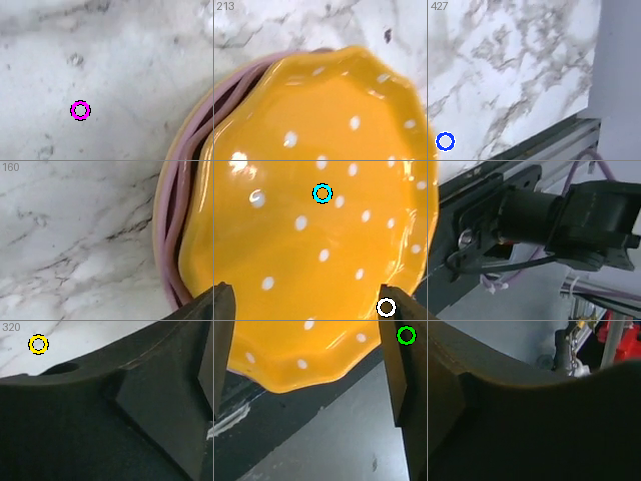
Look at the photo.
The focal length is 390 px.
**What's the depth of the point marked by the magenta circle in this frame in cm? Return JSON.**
{"result_cm": 18.2}

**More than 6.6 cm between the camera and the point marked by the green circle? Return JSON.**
{"result": true}

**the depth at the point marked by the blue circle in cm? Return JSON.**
{"result_cm": 37.9}

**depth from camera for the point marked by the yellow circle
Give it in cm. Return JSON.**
{"result_cm": 19.5}

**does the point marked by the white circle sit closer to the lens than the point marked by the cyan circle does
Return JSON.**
{"result": true}

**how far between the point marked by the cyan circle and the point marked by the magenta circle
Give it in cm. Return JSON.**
{"result_cm": 12.6}

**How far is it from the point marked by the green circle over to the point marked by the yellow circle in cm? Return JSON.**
{"result_cm": 19.1}

